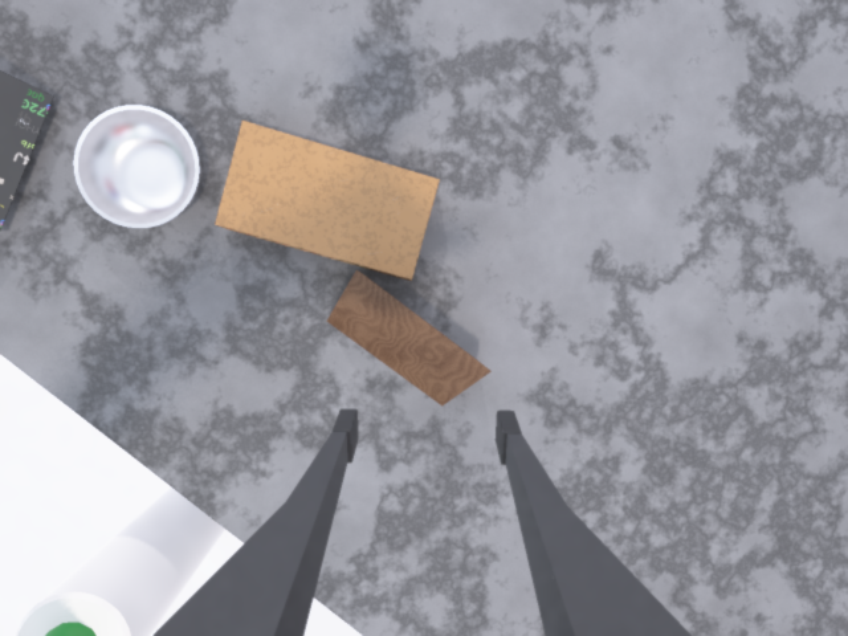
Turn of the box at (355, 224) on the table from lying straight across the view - 16 degrees
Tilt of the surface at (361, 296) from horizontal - 52 degrees
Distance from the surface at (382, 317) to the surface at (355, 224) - 2.9 inches
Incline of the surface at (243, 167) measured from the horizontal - 0 degrees
